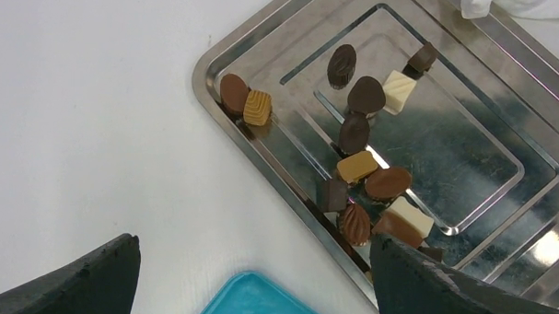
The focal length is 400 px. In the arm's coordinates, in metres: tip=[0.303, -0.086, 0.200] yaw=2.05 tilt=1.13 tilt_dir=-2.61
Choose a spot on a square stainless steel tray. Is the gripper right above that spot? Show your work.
Square stainless steel tray: at (517, 147)
Spot straight below the gripper: (277, 267)
Error right in the image: about 0.205 m
Error up in the image: about 0.097 m
Image right, in the arm's axes = (cos(yaw), sin(yaw)) = (cos(2.05), sin(2.05)) = (-0.461, 0.887)
Image up, in the arm's axes = (-sin(yaw), cos(yaw)) = (-0.887, -0.461)
Move = error right * image right + error up * image up = 0.205 * (-0.461, 0.887) + 0.097 * (-0.887, -0.461) = (-0.181, 0.137) m
Goal = tip + move = (0.303, -0.086) + (-0.181, 0.137) = (0.122, 0.051) m
Length of the move = sqrt((-0.181)^2 + 0.137^2) = 0.227 m
Lined up (within 0.02 m)? 0.227 >= 0.02, so no
